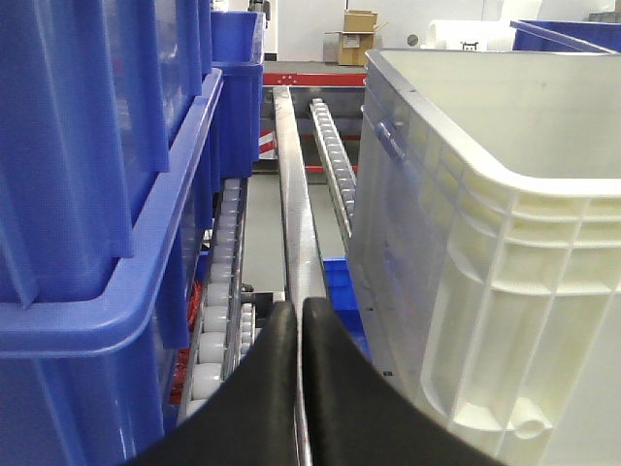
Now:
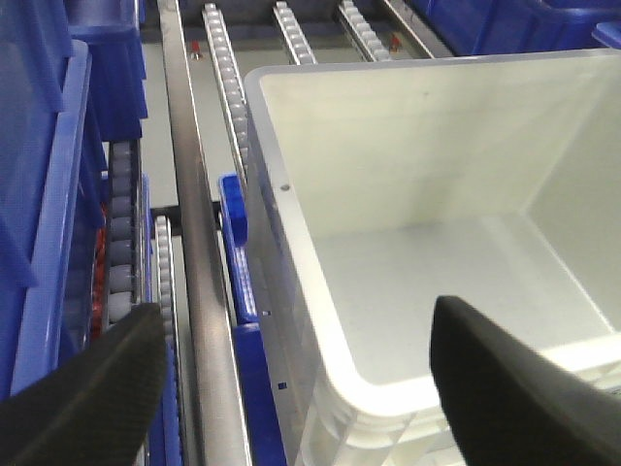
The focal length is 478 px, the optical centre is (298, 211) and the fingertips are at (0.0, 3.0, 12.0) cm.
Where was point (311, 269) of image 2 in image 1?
[446, 123]
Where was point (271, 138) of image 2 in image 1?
[394, 72]
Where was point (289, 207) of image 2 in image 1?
[417, 99]
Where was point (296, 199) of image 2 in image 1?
[423, 96]
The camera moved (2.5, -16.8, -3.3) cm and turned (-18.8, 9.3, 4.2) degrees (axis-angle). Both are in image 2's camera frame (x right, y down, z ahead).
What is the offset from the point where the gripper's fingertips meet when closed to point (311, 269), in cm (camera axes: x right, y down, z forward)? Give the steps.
In image 1: (446, 123)
Lens distortion: small
With the camera's turn undone = (446, 123) rotated by (18.8, -9.3, -4.2) degrees = (364, -59)
Disparity in y = -59 − 269 = -328 px
Pixels from centre = -59 − 211 = -270 px
Depth = (focal length × move down − pixels from centre × move ahead) / disparity = (478 × (-16.8) − (-270) × (-3.3)) / (-328) = (-8030.4 − 891) / (-328) = -8921.4 / (-328) = 27.2 cm
Right of the camera = (x − centre x) × depth / focal length = (311 − 298) × 27.2 / 478 = 0.7 cm
Down from the camera = (y − centre y) × depth / focal length = (269 − 211) × 27.2 / 478 = 3.3 cm
From the fingertips = (right, down, depth) − fingertips = (0.7, 3.3, 27.2) − (0.0, 3.0, 12.0) = (0.7, 0.3, 15.2) cm
Would the fingertips close on that exact spot? no
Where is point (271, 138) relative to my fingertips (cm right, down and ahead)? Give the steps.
In image 1: (394, 72)
Lens distortion: small
With the camera's turn undone = (394, 72) rotated by (18.8, -9.3, -4.2) degrees = (306, -124)
Disparity in y = -124 − 138 = -262 px
Pixels from centre = -124 − 211 = -335 px
Depth = (focal length × move down − pixels from centre × move ahead) / disparity = (478 × (-16.8) − (-335) × (-3.3)) / (-262) = (-8030.4 − 1105.5) / (-262) = -9135.9 / (-262) = 34.9 cm
Right of the camera = (x − centre x) × depth / focal length = (271 − 298) × 34.9 / 478 = -2.0 cm
Down from the camera = (y − centre y) × depth / focal length = (138 − 211) × 34.9 / 478 = -5.3 cm
From the fingertips = (right, down, depth) − fingertips = (-2.0, -5.3, 34.9) − (0.0, 3.0, 12.0) = (-2.0, -8.3, 22.9) cm
Would the fingertips close on that exact spot? no
